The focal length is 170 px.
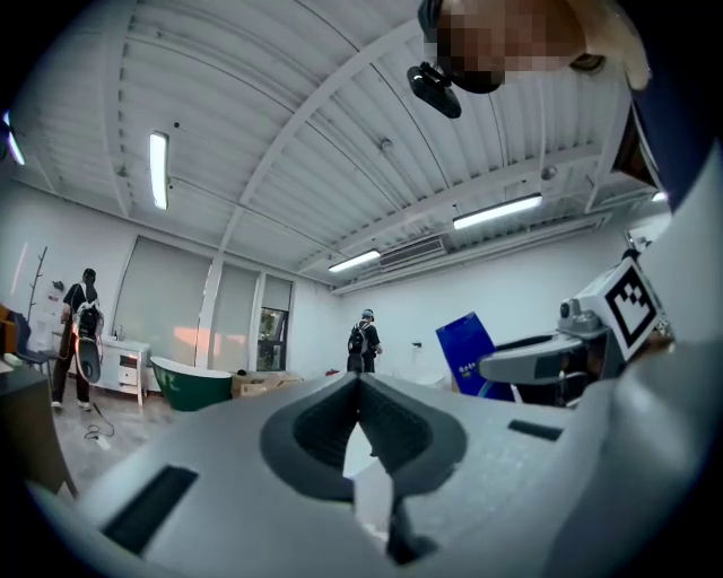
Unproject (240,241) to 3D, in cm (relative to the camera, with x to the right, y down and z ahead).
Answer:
(-218.6, -89.2, 272.2)

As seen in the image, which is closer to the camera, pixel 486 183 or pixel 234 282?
pixel 486 183

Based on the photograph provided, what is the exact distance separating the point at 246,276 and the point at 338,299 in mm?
2448

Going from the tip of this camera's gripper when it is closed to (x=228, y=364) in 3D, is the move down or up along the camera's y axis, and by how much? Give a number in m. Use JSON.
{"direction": "down", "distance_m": 1.318}

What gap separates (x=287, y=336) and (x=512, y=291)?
14.487 ft

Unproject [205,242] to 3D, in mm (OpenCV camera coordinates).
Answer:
(-2686, -827, 2338)

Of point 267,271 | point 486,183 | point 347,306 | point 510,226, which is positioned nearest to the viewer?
point 486,183

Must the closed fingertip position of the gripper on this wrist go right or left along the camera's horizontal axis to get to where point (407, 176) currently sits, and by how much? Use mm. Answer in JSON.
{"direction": "right", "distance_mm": 533}

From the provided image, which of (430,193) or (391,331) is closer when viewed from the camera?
(430,193)

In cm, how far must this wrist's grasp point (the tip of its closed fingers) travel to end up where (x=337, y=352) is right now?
453.5

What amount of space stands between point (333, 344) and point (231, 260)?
309.0 centimetres

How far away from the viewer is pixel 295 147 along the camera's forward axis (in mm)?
1306

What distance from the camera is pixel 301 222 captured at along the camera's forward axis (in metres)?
2.435

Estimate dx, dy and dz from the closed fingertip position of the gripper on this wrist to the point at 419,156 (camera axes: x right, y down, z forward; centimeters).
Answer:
(61.1, -141.3, 132.3)

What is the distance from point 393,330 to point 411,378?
3.525 ft

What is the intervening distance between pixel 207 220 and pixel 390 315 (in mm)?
3903

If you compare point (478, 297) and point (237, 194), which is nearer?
point (237, 194)

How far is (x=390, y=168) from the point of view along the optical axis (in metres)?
1.584

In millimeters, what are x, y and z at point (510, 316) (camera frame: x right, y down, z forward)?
(2468, 448, 2247)

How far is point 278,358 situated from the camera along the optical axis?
3.386m

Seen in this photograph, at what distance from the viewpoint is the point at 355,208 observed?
7.139 feet

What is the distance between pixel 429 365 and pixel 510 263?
2.344 metres

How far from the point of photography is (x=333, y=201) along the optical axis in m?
2.046

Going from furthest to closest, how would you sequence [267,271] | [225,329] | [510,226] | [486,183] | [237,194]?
[267,271] → [225,329] → [510,226] → [237,194] → [486,183]

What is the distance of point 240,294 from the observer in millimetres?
2984

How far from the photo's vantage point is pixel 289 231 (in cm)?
261.2

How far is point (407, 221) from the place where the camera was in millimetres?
2141
